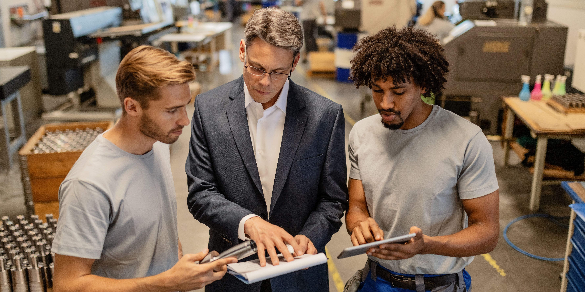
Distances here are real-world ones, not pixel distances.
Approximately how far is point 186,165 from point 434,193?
0.86 m

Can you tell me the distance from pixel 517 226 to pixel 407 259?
2.75 metres

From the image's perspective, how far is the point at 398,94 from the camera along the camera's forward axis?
1.43 meters

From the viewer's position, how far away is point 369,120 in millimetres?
1610

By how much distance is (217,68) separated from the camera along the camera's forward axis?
9.91m

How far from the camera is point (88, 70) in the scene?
5.73m

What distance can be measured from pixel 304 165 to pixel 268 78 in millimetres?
320

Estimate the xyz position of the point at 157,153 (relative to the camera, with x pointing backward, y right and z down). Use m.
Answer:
(-1.49, -0.45, 0.03)

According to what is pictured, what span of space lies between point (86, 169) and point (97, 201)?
96 mm

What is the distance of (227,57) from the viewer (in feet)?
36.9

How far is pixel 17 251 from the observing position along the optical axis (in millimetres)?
2014

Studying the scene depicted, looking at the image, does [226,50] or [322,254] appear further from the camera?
[226,50]

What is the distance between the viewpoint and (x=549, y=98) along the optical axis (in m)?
4.51

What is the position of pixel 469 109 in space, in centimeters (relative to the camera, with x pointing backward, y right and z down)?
(-545, 218, -45)

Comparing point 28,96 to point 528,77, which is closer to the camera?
point 528,77

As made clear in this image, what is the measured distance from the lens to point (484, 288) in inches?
118

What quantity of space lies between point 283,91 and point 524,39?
446 centimetres

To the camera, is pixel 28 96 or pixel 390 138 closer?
pixel 390 138

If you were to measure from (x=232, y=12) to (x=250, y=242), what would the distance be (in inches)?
702

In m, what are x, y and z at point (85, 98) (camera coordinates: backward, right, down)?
(-5.98, -2.80, -0.65)

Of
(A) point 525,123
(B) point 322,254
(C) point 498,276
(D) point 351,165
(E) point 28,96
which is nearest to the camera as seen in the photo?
(B) point 322,254

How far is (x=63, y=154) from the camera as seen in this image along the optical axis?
128 inches

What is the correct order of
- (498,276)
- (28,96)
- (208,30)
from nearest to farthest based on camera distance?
1. (498,276)
2. (28,96)
3. (208,30)
